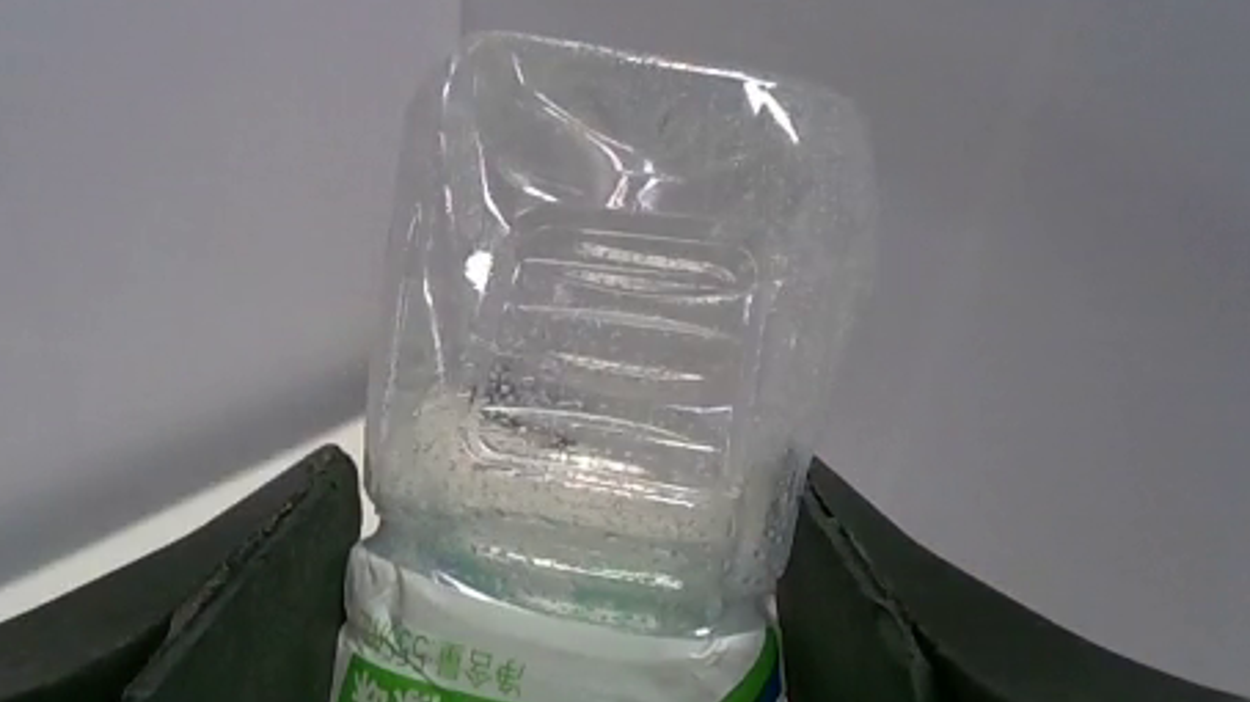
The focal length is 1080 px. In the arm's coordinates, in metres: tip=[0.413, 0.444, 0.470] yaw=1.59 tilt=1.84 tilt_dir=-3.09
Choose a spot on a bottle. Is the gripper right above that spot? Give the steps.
Bottle: pixel (631, 249)
Spot straight below the gripper: (566, 474)
Error right in the image ≈ 0.006 m
Error up in the image ≈ 0.019 m
Image right, in the arm's axes = (cos(yaw), sin(yaw)) = (cos(1.59), sin(1.59)) = (-0.019, 1.000)
Image up, in the arm's axes = (-sin(yaw), cos(yaw)) = (-1.000, -0.019)
Move = error right · image right + error up · image up = 0.006 · (-0.019, 1.000) + 0.019 · (-1.000, -0.019) = (-0.019, 0.006) m
Goal = tip + move = (0.413, 0.444) + (-0.019, 0.006) = (0.394, 0.450) m
Distance to move = √((-0.019)² + 0.006²) = 0.01992 m
Lined up (within 0.02 m)? 0.01992 < 0.02, so yes
